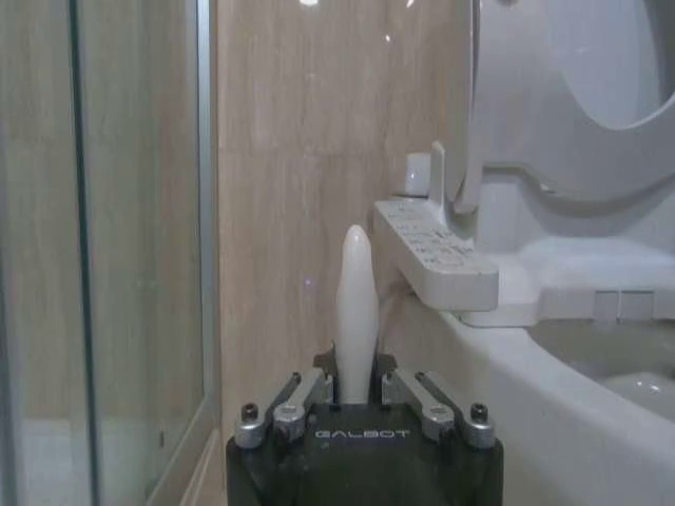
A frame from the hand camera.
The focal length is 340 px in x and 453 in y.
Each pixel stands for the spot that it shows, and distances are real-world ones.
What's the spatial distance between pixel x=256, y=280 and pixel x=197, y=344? Straight line: 16 centimeters.
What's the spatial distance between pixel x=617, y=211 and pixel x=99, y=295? Straight line: 67 centimeters.
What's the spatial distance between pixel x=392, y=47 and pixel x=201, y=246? Straight line: 51 centimeters.
